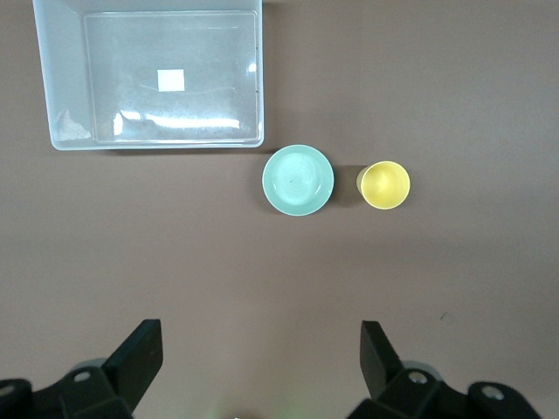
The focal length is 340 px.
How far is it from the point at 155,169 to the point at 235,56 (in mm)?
242

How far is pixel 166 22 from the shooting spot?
56.4 centimetres

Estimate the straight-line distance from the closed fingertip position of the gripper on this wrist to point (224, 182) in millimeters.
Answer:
472

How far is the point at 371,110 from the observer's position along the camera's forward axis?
59.1 centimetres

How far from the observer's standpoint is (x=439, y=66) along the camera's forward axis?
22.75 inches

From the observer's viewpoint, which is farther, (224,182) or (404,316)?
(404,316)

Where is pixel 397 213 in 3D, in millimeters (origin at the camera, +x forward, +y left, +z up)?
(621, -212, 0)

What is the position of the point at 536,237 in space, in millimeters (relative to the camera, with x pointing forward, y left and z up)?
(629, -477, -46)

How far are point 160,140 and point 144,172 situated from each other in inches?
2.51

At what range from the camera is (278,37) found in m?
0.57

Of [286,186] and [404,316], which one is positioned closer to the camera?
[286,186]

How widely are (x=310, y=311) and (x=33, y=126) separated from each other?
1.980 ft

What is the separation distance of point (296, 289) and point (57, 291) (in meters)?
0.46

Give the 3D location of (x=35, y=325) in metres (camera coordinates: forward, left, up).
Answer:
(0.655, 0.482, -0.219)

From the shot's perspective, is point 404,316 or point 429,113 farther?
point 404,316

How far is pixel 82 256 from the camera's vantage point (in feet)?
2.07

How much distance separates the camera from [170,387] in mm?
679

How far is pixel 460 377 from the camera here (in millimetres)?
677

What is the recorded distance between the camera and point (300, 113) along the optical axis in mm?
592

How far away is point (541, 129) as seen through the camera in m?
0.60

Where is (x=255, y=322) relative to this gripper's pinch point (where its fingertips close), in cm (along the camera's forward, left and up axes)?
(49.1, 4.2, -15.0)

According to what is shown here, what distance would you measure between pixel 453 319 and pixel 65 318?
0.76 m

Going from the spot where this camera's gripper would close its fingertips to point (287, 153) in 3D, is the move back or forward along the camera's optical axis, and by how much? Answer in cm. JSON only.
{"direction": "forward", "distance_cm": 42.3}

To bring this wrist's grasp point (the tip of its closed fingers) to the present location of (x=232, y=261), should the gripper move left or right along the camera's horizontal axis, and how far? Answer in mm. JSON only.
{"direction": "left", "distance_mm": 82}

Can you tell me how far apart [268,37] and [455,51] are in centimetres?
32.0
